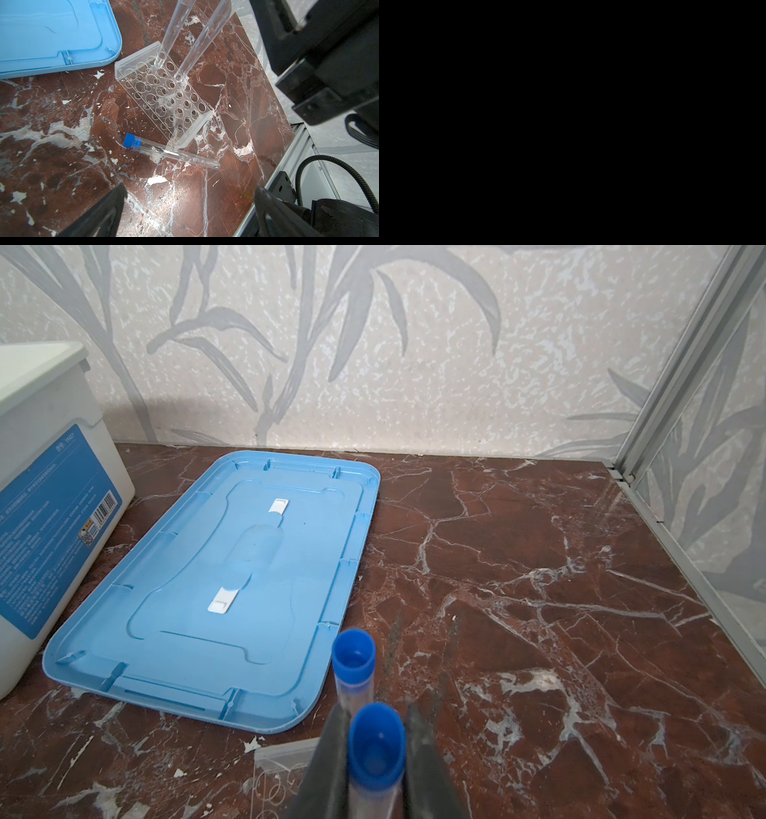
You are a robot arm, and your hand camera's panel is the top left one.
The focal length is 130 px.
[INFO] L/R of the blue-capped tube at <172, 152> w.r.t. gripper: Left
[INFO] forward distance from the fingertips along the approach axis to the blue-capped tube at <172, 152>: 4.0 in
